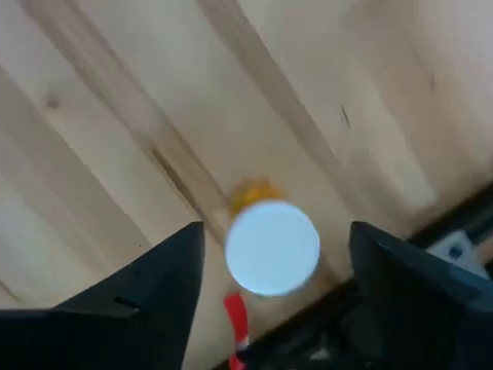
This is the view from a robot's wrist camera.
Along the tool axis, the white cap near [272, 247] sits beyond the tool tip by 4.0 centimetres.
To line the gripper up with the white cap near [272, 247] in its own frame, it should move 0.2 centimetres to the left and 2.4 centimetres down.
